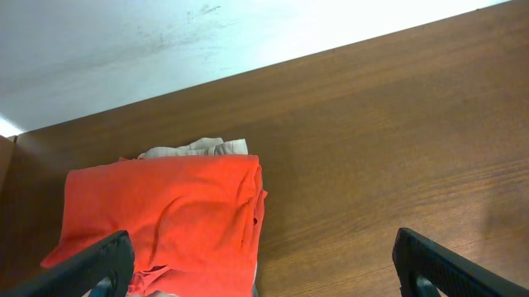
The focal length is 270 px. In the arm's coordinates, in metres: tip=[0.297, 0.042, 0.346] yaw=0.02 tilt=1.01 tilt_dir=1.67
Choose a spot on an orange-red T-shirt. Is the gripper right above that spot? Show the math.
Orange-red T-shirt: pixel (165, 215)
Going straight down, the gripper lands at: (294, 296)
Gap right in the image ≈ -0.146 m
Gap up in the image ≈ 0.079 m
Image right, in the arm's axes = (cos(yaw), sin(yaw)) = (cos(0.02), sin(0.02)) = (1.000, 0.020)
Image up, in the arm's axes = (-sin(yaw), cos(yaw)) = (-0.020, 1.000)
Move = gap right * image right + gap up * image up = -0.146 * (1.000, 0.020) + 0.079 * (-0.020, 1.000) = (-0.148, 0.076) m
New position = tip + move = (0.297, 0.042) + (-0.148, 0.076) = (0.149, 0.118) m
Distance to move = sqrt((-0.148)^2 + 0.076^2) = 0.166 m
Lined up (within 0.02 m)? 0.166 >= 0.02, so no
